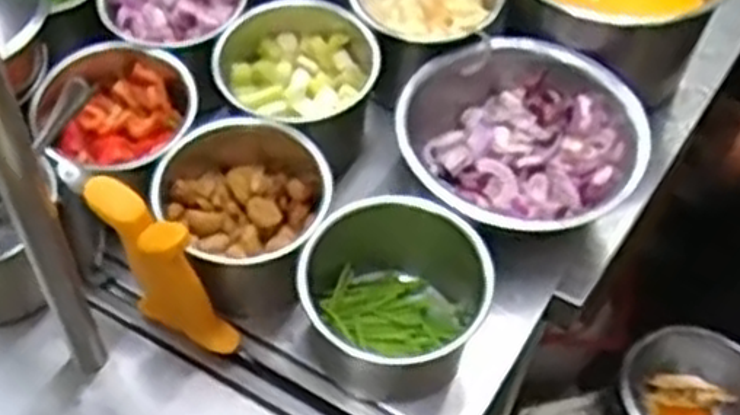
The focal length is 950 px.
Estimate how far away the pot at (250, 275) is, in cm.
70.7
